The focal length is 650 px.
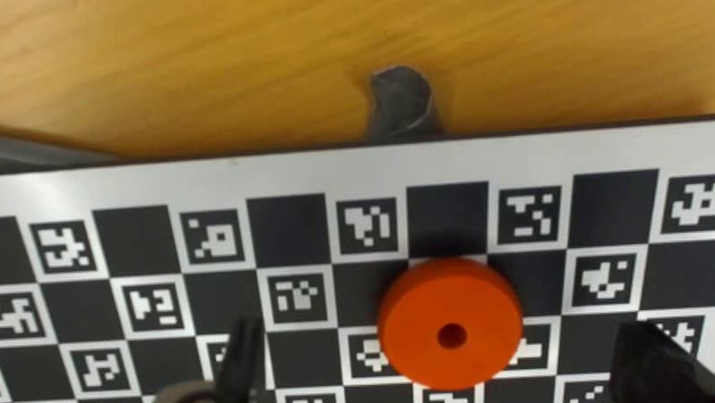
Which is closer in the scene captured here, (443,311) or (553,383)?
(443,311)

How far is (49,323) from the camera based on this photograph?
175 millimetres

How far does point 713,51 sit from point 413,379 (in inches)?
4.40

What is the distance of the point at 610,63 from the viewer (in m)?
0.172

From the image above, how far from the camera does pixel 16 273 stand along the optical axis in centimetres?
16.9

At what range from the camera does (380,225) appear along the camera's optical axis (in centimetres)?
16.5

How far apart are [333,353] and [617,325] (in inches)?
3.05

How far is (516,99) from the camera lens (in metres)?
0.175

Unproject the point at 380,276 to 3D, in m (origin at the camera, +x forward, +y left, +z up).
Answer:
(0.171, -0.006, -0.020)

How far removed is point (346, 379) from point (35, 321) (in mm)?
89

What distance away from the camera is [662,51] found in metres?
0.172

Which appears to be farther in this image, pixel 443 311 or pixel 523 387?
pixel 523 387

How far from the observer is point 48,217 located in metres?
0.163

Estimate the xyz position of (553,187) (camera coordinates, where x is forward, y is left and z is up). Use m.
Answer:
(0.162, -0.047, 0.003)

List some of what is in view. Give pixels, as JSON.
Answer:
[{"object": "orange-red ring", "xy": [448, 307]}]

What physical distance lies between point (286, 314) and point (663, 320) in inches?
3.98

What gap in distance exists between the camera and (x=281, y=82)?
173 mm
